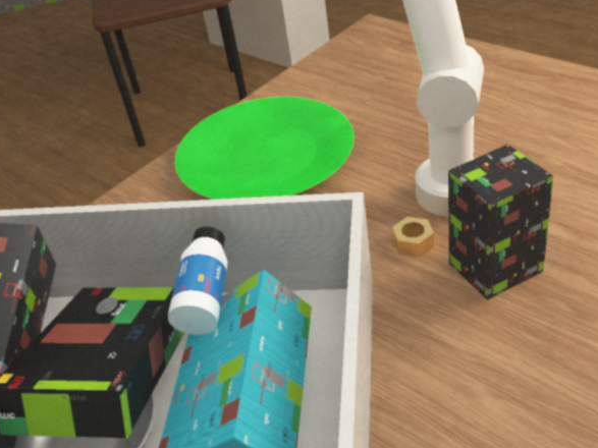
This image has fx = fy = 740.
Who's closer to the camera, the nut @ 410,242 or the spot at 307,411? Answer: The spot at 307,411.
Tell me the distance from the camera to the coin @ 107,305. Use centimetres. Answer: 67.3 centimeters.
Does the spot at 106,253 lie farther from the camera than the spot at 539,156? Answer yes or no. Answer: No.
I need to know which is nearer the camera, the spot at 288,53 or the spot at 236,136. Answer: The spot at 236,136.
